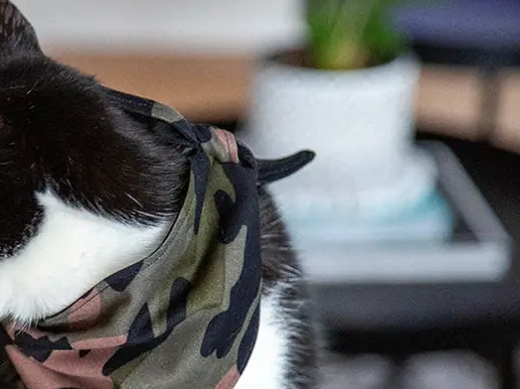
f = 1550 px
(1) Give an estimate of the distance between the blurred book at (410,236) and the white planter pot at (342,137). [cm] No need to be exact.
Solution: 10
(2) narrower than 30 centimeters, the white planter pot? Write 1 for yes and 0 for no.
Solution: 1
